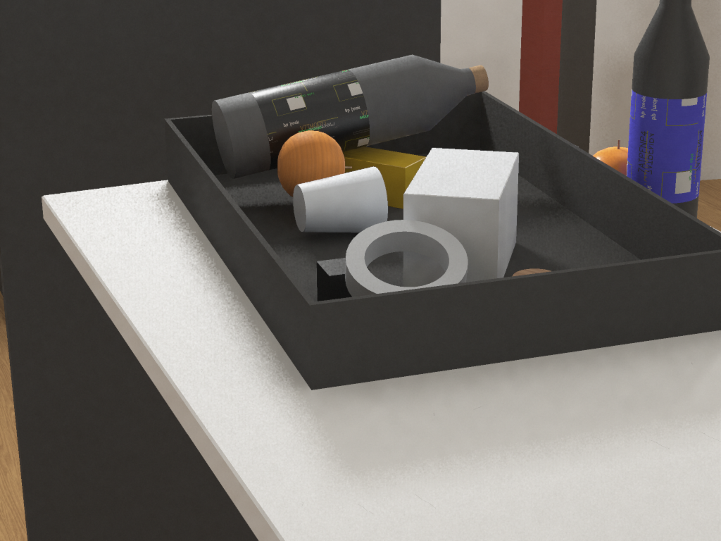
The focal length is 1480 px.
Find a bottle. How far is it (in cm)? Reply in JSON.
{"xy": [341, 109], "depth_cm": 161.2}
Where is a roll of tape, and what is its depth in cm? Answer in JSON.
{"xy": [405, 241], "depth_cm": 135.9}
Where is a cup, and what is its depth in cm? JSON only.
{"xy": [341, 202], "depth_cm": 150.9}
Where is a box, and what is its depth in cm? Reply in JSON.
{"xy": [465, 210], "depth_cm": 136.3}
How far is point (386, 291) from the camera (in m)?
1.29
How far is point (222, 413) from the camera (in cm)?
117.2
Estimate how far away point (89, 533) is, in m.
2.21
